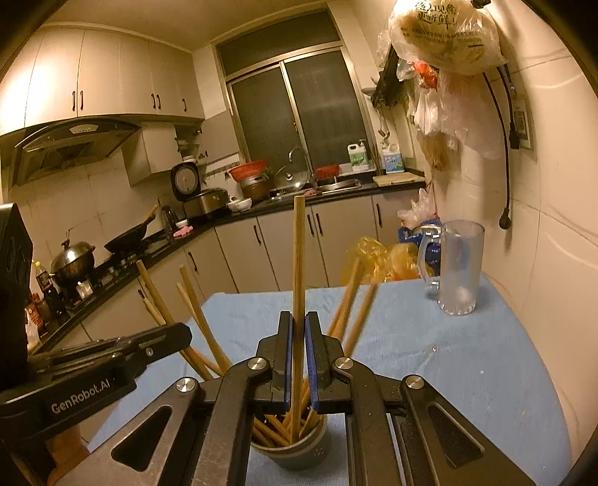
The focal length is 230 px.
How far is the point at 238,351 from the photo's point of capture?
15.30 inches

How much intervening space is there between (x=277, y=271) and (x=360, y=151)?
113.2cm

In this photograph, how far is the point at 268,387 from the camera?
0.070 metres

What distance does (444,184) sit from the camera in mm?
824

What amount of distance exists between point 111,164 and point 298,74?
166.4 centimetres

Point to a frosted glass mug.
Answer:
(458,269)

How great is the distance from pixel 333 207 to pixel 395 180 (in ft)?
1.359

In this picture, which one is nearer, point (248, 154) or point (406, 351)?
point (406, 351)

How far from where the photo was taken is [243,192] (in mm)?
1770

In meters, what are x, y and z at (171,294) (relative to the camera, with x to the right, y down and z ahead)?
(-0.679, 0.196, 1.127)

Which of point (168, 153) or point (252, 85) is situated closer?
point (168, 153)

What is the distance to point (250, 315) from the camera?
1.610 feet

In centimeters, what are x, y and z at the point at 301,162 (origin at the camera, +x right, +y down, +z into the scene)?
(5.4, -82.2, 184.2)

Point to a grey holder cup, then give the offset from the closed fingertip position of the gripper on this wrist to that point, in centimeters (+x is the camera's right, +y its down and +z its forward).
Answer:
[291, 454], offset (-0.4, 12.8, 1.2)

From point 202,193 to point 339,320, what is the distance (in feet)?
5.305

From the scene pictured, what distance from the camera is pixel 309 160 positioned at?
1.802 m

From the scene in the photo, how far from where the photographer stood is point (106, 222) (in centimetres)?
115.9

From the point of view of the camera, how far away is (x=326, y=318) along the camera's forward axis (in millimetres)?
423

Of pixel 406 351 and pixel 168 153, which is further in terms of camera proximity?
pixel 168 153

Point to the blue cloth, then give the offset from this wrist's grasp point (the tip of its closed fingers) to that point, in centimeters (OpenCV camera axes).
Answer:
[429, 355], offset (19.7, 10.5, 14.3)
